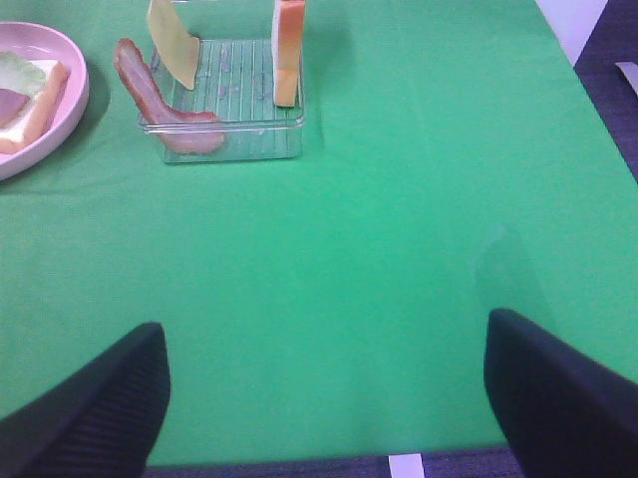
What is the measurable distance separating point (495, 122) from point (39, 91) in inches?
16.48

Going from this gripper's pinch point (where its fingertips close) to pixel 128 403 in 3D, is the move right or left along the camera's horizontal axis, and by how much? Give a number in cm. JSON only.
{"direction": "left", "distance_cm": 3.7}

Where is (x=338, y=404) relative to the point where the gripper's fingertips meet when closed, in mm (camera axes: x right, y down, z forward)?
(12, 88, 202)

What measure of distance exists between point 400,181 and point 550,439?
343mm

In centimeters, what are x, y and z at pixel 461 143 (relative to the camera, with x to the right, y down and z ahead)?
(12.8, -6.9, 45.1)

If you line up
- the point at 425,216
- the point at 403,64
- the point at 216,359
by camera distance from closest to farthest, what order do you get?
the point at 216,359 < the point at 425,216 < the point at 403,64

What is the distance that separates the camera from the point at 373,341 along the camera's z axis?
1.138 ft

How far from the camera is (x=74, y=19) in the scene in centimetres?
55.5

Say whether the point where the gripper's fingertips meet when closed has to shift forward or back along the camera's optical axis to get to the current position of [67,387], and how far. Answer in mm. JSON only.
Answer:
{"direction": "back", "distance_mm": 33}

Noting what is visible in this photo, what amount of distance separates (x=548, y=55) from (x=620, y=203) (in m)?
0.190

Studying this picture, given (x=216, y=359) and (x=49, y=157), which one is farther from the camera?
(x=49, y=157)

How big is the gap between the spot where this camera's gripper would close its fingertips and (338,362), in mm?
227

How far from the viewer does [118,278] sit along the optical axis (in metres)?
0.374

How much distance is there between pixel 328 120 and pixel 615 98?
1512 millimetres

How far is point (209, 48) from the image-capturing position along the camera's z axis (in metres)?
0.526

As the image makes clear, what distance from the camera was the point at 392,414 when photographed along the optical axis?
0.319 m

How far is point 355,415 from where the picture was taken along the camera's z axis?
319mm

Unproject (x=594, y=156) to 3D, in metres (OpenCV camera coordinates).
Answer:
(0.242, -0.056, 0.442)

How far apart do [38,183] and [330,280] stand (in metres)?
0.262

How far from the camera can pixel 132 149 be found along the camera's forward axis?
44.7 cm

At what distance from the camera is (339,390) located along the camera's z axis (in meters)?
0.328

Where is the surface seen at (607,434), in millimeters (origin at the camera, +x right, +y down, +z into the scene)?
(43, 32, 74)

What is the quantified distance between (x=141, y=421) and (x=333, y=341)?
0.252 metres

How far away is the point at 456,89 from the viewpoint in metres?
0.492

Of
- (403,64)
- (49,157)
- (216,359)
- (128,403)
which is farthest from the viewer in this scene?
(403,64)

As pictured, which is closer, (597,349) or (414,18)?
(597,349)

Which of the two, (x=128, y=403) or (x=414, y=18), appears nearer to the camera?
(x=128, y=403)
